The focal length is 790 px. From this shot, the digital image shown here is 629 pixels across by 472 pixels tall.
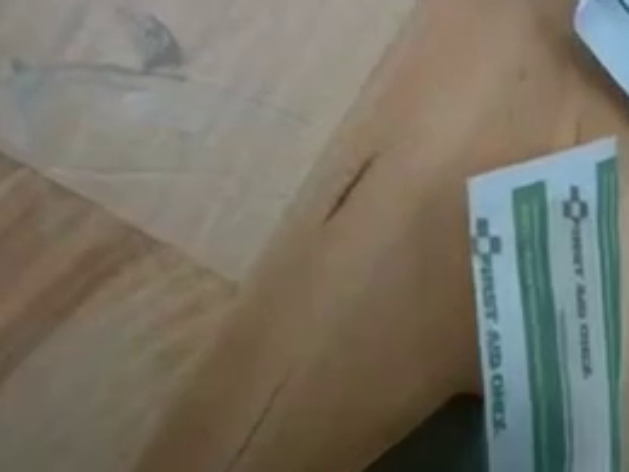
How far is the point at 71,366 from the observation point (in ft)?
0.267

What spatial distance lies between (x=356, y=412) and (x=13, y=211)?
44 millimetres

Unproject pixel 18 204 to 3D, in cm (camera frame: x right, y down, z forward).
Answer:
(-2.6, -0.3, 7.7)

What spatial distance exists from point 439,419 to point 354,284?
2.1 cm

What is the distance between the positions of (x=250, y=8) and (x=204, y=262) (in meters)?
0.026

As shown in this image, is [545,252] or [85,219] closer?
[85,219]

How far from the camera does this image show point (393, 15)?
8.9 centimetres

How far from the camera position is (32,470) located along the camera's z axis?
81mm

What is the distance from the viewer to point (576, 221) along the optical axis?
10.3 cm

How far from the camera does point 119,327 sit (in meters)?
0.083

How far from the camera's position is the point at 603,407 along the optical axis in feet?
0.365

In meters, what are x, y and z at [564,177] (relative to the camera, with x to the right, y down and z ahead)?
(0.033, -0.008, 0.101)

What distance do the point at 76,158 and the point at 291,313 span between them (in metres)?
0.027

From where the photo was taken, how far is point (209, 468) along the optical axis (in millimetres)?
89

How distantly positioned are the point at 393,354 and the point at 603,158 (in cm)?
4.0

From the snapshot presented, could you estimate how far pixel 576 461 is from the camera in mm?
110

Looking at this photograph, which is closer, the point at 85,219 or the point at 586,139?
the point at 85,219

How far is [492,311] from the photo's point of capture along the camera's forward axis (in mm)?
97

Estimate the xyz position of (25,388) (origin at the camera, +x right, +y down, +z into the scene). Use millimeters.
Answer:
(-27, 15, 80)

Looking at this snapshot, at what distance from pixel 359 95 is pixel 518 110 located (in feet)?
0.074
